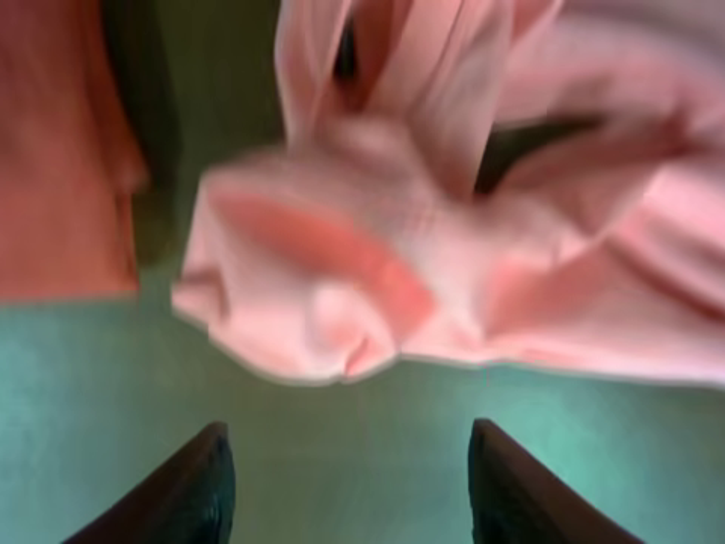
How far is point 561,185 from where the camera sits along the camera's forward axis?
168mm

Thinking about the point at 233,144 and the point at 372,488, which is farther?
the point at 372,488

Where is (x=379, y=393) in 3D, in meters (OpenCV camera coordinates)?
(0.007, 0.052, 0.210)

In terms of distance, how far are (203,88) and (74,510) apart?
0.19 m

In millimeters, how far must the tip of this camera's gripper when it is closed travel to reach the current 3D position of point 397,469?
142

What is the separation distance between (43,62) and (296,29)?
7.5cm

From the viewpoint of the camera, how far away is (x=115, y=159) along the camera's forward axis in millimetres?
155

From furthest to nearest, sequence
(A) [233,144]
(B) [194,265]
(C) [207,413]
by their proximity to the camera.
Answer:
1. (C) [207,413]
2. (A) [233,144]
3. (B) [194,265]

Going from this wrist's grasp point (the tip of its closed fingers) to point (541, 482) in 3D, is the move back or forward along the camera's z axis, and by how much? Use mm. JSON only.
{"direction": "back", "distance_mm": 27}

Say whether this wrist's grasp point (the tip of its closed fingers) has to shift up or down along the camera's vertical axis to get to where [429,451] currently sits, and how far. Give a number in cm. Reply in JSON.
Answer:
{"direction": "down", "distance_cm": 4.7}

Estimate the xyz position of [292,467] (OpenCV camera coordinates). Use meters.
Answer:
(-0.032, 0.088, 0.219)

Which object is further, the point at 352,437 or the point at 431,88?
the point at 352,437

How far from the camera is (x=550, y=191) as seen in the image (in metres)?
0.17

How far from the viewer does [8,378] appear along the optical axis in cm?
19.5

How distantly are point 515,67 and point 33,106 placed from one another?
154 mm

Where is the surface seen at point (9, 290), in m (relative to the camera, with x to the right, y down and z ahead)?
(-0.119, 0.006, 0.162)

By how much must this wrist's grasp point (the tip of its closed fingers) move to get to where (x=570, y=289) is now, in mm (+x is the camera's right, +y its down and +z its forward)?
(73, -28, 71)

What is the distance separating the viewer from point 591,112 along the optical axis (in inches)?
7.05

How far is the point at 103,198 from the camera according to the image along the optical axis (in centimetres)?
15.6

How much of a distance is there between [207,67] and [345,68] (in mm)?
47

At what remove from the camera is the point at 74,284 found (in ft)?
0.54

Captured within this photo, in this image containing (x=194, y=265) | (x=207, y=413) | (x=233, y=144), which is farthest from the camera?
(x=207, y=413)

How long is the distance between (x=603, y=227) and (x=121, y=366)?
0.19 metres

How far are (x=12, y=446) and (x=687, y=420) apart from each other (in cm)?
30.2

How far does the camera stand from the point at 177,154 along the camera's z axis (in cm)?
17.3

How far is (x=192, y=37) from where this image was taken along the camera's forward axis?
6.37 inches
